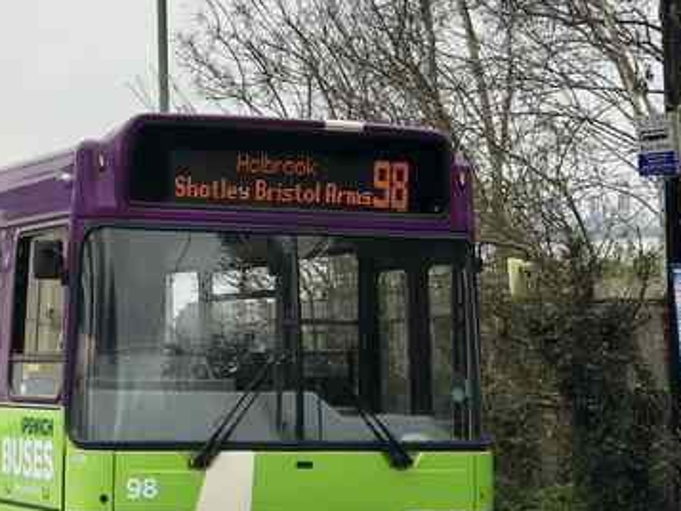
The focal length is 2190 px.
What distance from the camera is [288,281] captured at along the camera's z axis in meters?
12.4

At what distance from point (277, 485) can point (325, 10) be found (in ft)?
29.0

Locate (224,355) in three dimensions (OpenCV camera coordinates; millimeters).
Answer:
(-638, 549, 12038)

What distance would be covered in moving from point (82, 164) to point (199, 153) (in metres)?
0.69

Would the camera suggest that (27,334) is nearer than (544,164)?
Yes

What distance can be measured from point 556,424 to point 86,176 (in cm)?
656

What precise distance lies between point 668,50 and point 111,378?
18.9 feet

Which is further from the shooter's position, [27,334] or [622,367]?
[622,367]

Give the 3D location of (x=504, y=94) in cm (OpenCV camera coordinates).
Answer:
(142, -139, 1902)

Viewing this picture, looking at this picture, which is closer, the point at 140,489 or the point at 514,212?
the point at 140,489

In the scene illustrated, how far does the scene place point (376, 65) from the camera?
1931cm

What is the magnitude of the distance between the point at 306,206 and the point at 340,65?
7381 millimetres

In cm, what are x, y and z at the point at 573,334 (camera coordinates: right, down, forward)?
(170, 58, 1622)

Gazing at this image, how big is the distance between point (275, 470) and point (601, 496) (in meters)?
4.83

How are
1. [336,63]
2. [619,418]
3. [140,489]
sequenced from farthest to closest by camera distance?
[336,63] → [619,418] → [140,489]

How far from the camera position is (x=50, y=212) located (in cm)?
1242

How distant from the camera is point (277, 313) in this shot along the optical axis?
1222cm

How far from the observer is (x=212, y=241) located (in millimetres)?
12251

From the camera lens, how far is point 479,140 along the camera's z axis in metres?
19.2

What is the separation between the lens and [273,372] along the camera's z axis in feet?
40.0

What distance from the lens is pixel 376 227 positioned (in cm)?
1272

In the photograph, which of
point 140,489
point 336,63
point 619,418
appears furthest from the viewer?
point 336,63

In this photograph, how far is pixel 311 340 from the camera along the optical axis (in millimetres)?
12218
